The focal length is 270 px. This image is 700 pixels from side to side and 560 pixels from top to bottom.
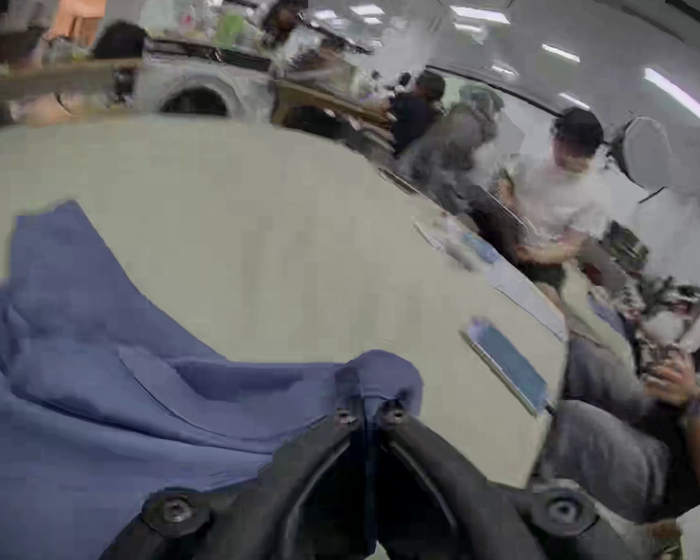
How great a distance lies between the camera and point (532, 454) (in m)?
0.200

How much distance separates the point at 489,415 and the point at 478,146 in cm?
143.2

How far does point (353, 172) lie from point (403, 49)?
21.752 ft

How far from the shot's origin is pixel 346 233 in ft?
1.332

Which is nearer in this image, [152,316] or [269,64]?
[152,316]

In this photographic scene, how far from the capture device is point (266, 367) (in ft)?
0.576

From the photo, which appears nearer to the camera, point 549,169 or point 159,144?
point 159,144

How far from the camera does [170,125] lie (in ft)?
1.888

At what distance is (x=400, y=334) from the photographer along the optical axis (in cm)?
27.5

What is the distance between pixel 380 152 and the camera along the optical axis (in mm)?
1412

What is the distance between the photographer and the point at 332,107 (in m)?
1.283

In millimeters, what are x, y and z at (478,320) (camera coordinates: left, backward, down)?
(-182, -358, 57)

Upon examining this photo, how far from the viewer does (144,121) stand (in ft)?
1.783

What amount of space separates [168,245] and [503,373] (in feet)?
1.315

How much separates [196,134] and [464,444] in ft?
2.611

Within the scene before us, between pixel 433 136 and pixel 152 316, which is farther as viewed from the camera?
pixel 433 136

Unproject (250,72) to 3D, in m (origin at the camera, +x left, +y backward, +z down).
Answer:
(0.464, -0.959, -0.935)

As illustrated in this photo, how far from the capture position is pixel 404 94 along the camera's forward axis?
1316 mm

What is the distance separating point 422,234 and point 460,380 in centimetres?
35.0

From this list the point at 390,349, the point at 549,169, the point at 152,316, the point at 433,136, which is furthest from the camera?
the point at 433,136

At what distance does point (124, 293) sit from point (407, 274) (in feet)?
1.097

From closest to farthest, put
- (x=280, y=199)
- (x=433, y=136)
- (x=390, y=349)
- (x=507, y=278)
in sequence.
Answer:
(x=390, y=349)
(x=280, y=199)
(x=507, y=278)
(x=433, y=136)

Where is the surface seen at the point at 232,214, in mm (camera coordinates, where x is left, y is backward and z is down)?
(152, -328, -83)
